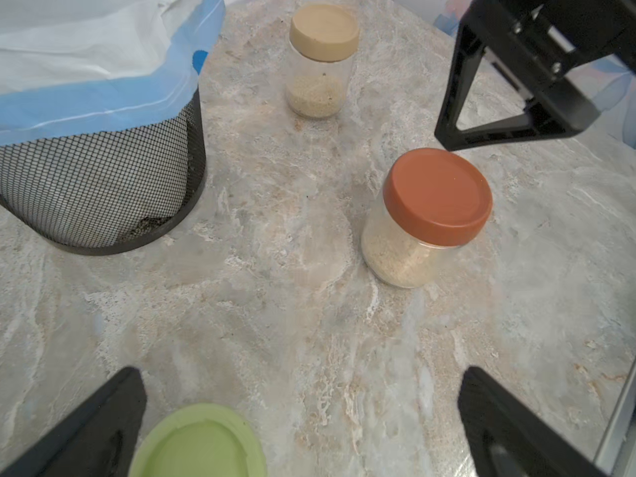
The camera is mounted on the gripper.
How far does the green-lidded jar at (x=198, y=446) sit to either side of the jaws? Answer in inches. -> My estimate is 2.4 inches to the left.
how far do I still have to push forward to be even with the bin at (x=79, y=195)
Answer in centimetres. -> That'd be 17.0 centimetres.
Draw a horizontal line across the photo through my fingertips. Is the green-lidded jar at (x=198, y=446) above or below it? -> The green-lidded jar at (x=198, y=446) appears below the fingertips in the photo.
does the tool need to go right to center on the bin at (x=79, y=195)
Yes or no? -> no
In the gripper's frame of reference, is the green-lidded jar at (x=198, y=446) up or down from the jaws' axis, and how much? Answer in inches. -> Shift 5.0 inches down.
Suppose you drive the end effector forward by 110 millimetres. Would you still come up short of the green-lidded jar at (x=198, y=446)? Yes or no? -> no
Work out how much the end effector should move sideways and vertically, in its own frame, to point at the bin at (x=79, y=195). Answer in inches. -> It's 6.9 inches to the left and 1.4 inches down.
